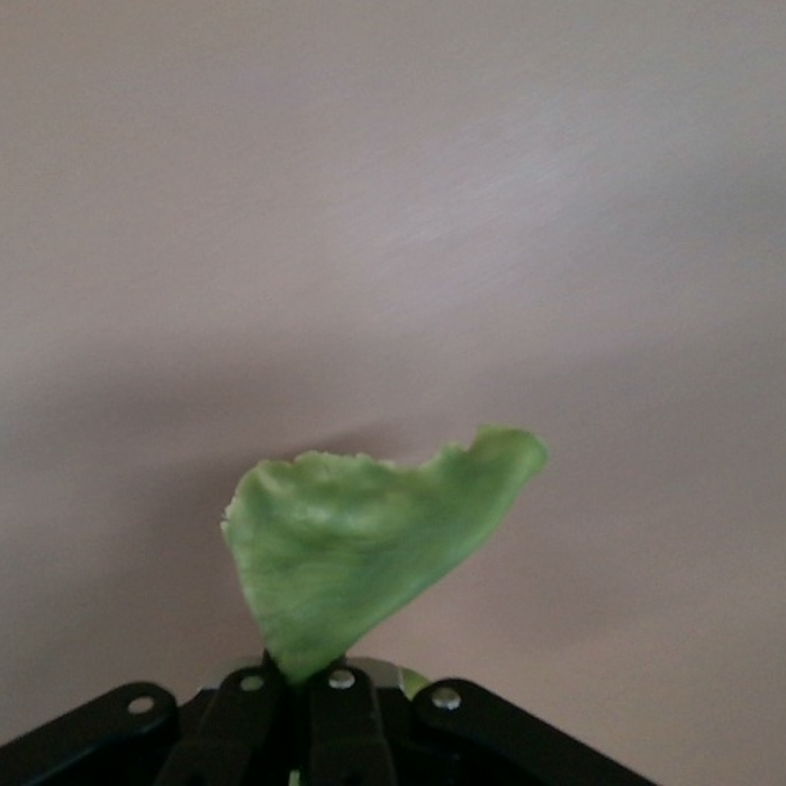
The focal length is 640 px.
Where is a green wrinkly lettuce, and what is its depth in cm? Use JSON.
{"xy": [338, 539], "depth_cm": 13.4}
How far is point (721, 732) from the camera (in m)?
0.268
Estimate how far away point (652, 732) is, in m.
0.265
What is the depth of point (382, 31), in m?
0.222
